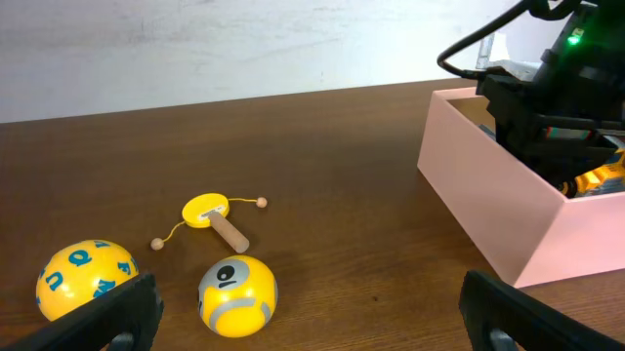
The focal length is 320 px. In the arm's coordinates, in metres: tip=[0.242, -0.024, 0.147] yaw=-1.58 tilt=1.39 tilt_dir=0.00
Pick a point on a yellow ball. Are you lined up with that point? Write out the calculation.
Yellow ball: pixel (92, 266)
Where the gripper would land if lowered vertically: below the picture
Error right in the picture ≈ -0.160 m
Error up in the picture ≈ 0.084 m
Picture right, in the arm's axes = (cos(yaw), sin(yaw)) = (cos(-1.58), sin(-1.58)) = (-0.009, -1.000)
Picture up, in the arm's axes = (-sin(yaw), cos(yaw)) = (1.000, -0.009)
Move = error right × picture right + error up × picture up = -0.160 × (-0.009, -1.000) + 0.084 × (1.000, -0.009) = (0.085, 0.159) m
Target = tip + move = (0.242, -0.024) + (0.085, 0.159) = (0.327, 0.135) m
Length of the move = √(0.085² + 0.159²) = 0.180 m
Lined up (within 0.02 m)? 0.180 ≥ 0.02, so no
